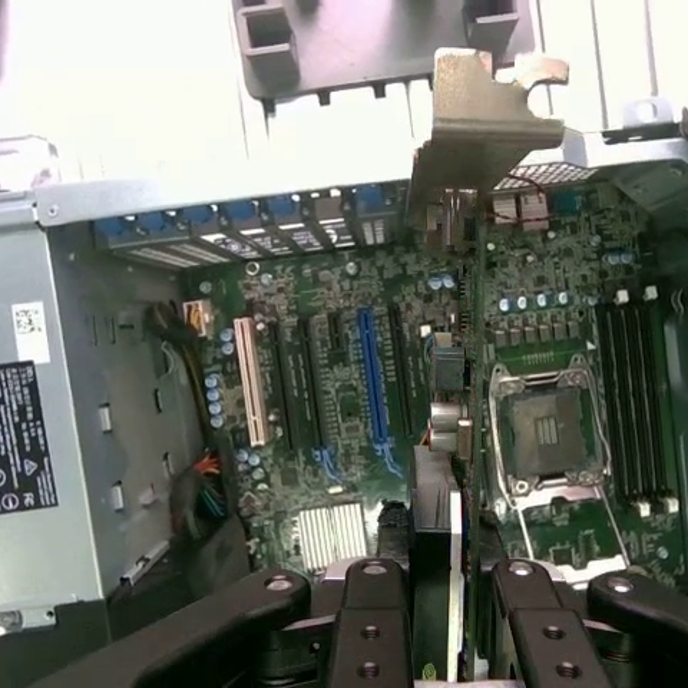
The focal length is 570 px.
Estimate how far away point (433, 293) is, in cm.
39.0
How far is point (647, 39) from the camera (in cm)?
40.8
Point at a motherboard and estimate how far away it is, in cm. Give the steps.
Pixel: (333, 361)
Endpoints: (218, 436), (666, 380)
Size in pixels = sqrt((666 - 218)**2 + (436 - 380)**2) = 451 px
True size ~ 31.4 cm
Depth = focal length * true size / size in pixels = 570 * 31.4 / 451 = 39.7 cm
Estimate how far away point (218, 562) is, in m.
0.320
